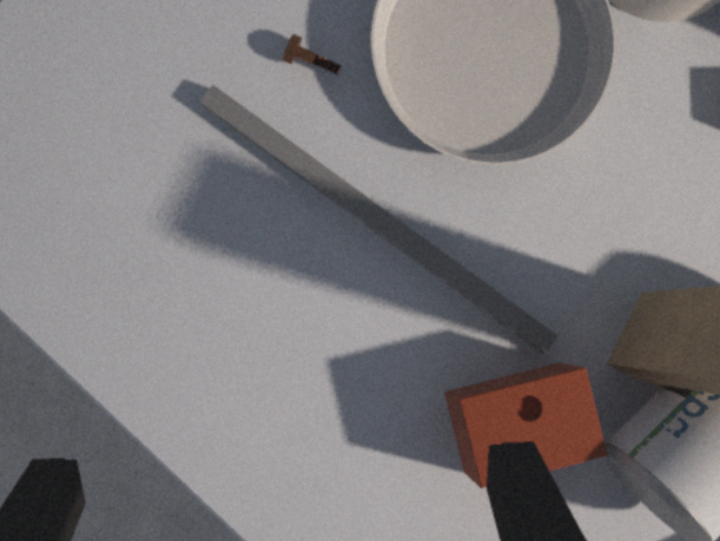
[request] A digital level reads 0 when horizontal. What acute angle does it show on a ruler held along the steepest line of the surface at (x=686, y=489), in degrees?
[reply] 10
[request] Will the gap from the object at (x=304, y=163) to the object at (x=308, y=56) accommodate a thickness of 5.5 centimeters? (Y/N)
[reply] N
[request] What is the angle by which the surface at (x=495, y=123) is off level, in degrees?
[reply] 0
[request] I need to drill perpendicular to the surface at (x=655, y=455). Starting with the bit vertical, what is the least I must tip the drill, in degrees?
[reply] 44
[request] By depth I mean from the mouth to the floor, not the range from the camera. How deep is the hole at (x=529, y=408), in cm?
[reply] 0.6
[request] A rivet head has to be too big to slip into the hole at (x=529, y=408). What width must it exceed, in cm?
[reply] 1.3
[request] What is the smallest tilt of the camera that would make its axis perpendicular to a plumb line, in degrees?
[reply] 85
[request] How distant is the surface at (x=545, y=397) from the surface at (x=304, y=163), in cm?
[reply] 16.6
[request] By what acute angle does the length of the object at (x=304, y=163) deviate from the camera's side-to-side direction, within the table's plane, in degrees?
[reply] 36
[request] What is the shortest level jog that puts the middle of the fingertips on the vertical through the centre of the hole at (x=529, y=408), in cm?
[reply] 11.5
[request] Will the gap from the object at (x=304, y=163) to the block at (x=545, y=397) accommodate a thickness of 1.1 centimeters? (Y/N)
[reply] N
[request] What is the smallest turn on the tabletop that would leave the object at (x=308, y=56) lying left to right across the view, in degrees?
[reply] 23
